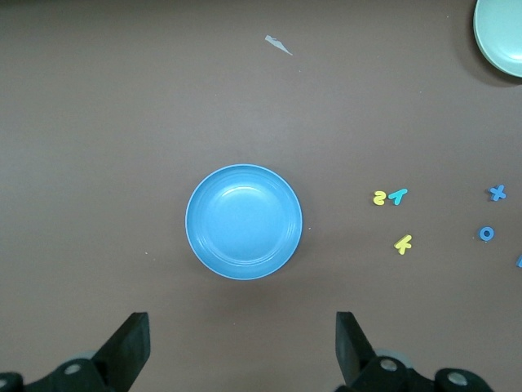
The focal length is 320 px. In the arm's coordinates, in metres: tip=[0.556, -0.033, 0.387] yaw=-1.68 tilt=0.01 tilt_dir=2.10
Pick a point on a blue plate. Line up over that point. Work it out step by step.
Blue plate: at (243, 222)
Where the gripper would land: (260, 214)
Error right in the image ≈ -0.029 m
Error up in the image ≈ -0.013 m
Image right, in the arm's axes = (cos(yaw), sin(yaw)) = (cos(-1.68), sin(-1.68)) = (-0.109, -0.994)
Image up, in the arm's axes = (-sin(yaw), cos(yaw)) = (0.994, -0.109)
Move = error right × image right + error up × image up = -0.029 × (-0.109, -0.994) + (-0.013) × (0.994, -0.109) = (-0.010, 0.030) m
Goal = tip + move = (0.556, -0.033) + (-0.010, 0.030) = (0.546, -0.003) m
Distance to move = √((-0.010)² + 0.030²) = 0.032 m
Already lined up (within 0.02 m)? 0.032 ≥ 0.02, so no
